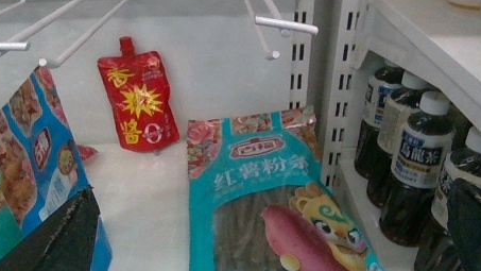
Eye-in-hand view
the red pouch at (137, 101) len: 178 mm
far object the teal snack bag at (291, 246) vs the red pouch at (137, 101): The red pouch
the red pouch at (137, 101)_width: 93 mm
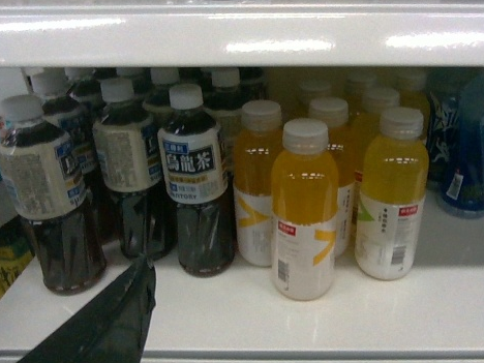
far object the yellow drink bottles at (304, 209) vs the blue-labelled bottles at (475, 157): The blue-labelled bottles
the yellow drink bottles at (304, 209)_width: 60 mm
